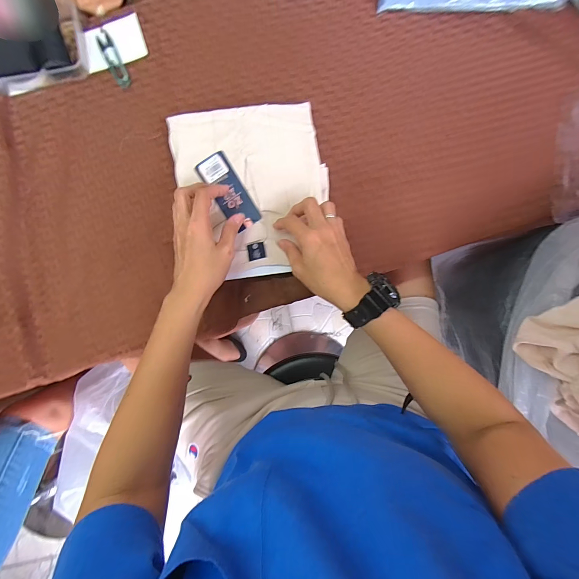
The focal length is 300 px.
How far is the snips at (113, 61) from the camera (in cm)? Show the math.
Edges: (100, 29), (128, 87)
Physical span ~ 10.5 cm
Span in the image = sqrt((128 - 100)**2 + (87 - 29)**2) = 64 px
Depth = focal length * physical span / span in the image = 300 * 10.5 / 64 = 49.2 cm
